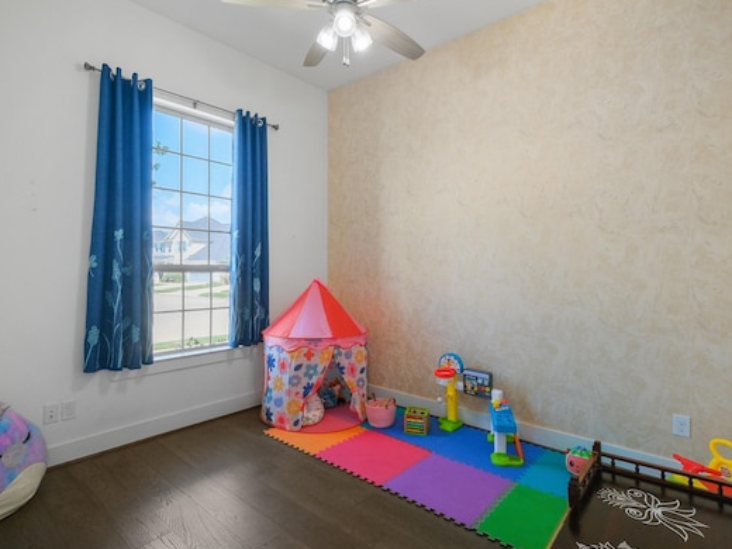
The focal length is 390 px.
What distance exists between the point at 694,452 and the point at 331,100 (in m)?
3.90

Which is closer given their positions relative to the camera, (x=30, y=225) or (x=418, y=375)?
(x=30, y=225)

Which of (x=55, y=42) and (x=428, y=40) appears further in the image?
(x=428, y=40)

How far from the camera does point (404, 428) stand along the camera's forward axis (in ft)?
9.49

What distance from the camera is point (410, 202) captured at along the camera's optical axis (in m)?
3.35

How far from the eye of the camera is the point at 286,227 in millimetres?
3654

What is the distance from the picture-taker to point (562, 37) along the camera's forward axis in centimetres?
254

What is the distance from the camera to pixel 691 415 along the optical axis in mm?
2164

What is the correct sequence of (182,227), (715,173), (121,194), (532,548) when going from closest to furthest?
(532,548), (715,173), (121,194), (182,227)

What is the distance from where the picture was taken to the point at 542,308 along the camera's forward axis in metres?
2.65

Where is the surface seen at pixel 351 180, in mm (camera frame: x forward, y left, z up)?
(3778, 143, 902)

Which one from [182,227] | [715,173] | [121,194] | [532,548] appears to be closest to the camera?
[532,548]

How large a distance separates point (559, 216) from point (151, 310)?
9.25 feet

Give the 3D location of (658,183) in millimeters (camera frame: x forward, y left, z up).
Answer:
(2226, -1651, 514)

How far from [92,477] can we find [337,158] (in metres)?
3.11

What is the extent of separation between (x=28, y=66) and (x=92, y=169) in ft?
2.01

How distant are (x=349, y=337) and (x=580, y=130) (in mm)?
2121

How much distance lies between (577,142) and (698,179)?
26.3 inches

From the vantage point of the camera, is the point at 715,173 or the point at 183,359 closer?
the point at 715,173

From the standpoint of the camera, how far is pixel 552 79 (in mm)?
2585

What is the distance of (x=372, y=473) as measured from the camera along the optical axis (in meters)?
2.30

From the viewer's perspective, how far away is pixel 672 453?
7.26 feet

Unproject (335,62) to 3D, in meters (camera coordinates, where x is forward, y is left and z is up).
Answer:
(3.38, 0.26, 1.83)
